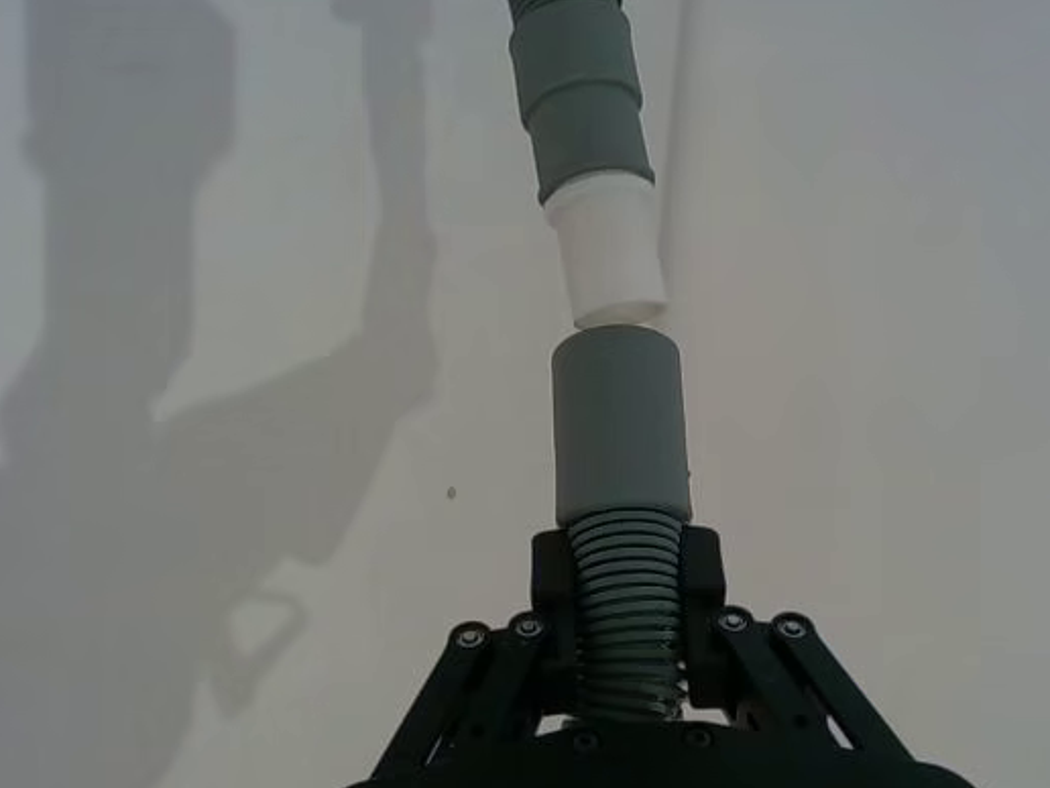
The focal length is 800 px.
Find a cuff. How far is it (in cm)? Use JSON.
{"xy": [621, 426], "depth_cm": 17.0}
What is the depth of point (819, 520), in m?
0.418
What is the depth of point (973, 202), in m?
0.385
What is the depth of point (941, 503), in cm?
38.5
